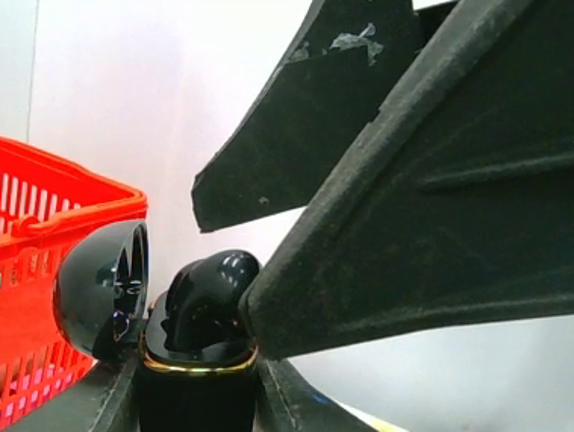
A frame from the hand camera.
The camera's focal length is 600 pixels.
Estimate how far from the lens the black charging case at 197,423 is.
About 10.8 cm.
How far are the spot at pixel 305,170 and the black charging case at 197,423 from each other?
About 9.7 cm.
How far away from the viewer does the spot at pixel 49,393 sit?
About 53.5 cm.
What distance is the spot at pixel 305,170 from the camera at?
About 18.6 cm.
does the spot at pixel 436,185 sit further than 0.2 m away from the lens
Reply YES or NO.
NO.
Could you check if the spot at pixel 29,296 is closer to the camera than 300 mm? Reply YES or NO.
NO.
